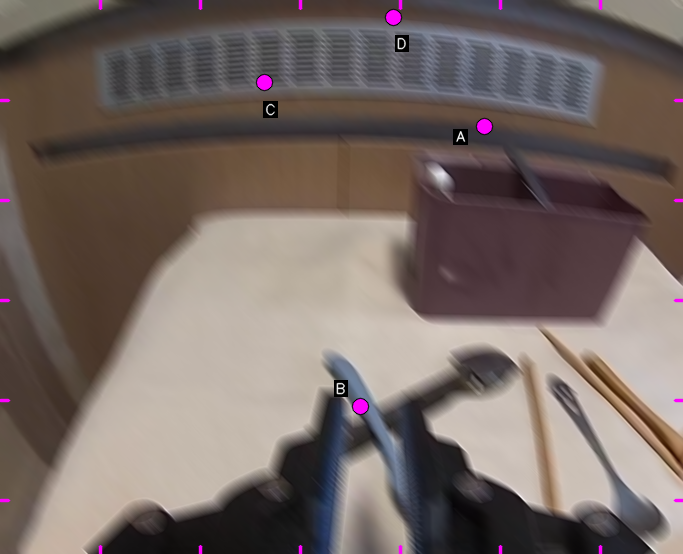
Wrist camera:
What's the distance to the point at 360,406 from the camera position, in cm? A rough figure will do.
Roughly 24 centimeters.
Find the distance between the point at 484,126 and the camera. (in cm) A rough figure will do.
Roughly 43 centimeters.
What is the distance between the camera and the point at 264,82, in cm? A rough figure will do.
Roughly 41 centimeters.
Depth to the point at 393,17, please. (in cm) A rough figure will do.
Roughly 37 centimeters.
